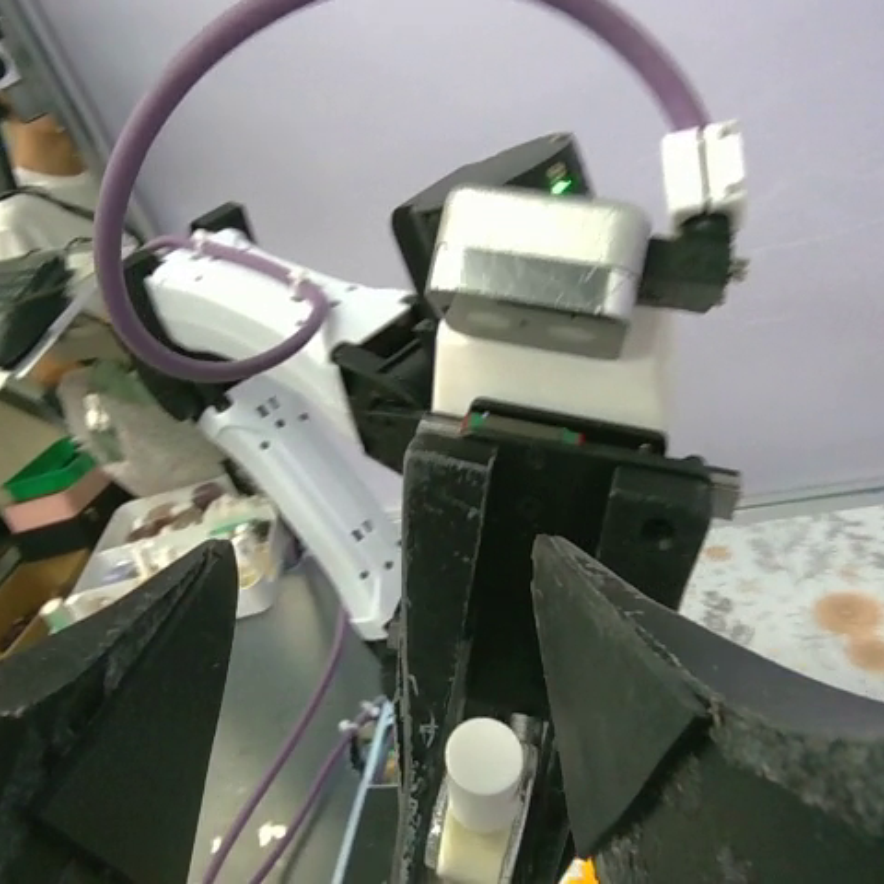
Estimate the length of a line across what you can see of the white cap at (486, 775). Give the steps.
Real size ~ 1.6 cm
Edge pixels: (446, 775), (522, 775)
Apparent size = 522 - 446 = 76 px
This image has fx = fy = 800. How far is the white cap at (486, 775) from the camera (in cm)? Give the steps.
Depth = focal length * real size / apparent size = 800 * 1.6 / 76 = 16.8 cm
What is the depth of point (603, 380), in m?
0.193
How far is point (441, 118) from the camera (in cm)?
66.9
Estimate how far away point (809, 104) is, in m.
0.600
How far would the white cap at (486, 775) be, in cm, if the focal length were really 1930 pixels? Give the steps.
Depth = focal length * real size / apparent size = 1930 * 1.6 / 76 = 40.6 cm
